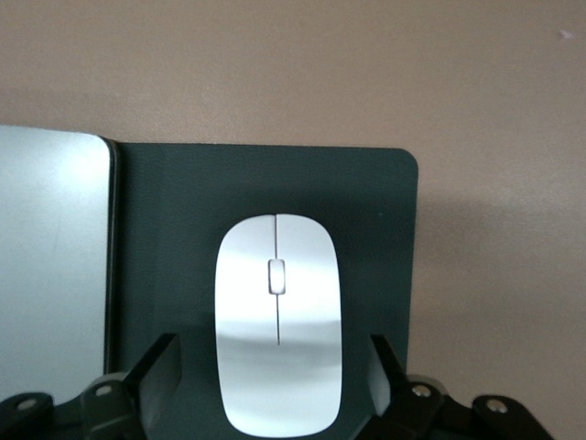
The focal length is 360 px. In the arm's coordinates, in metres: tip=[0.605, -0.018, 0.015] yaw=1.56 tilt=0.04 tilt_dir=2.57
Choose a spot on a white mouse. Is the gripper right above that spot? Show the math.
White mouse: pixel (277, 281)
Where the gripper would land: (274, 354)
Gap right in the picture ≈ 0.003 m
Gap up in the picture ≈ 0.034 m
Picture right, in the arm's axes = (cos(yaw), sin(yaw)) = (cos(1.56), sin(1.56)) = (0.011, 1.000)
Picture up, in the arm's axes = (-sin(yaw), cos(yaw)) = (-1.000, 0.011)
Move = gap right × picture right + gap up × picture up = 0.003 × (0.011, 1.000) + 0.034 × (-1.000, 0.011) = (-0.034, 0.003) m
Target = tip + move = (0.605, -0.018) + (-0.034, 0.003) = (0.571, -0.015) m
Length of the move = √((-0.034)² + 0.003²) = 0.034 m
Lined up (within 0.02 m)? 0.034 ≥ 0.02, so no
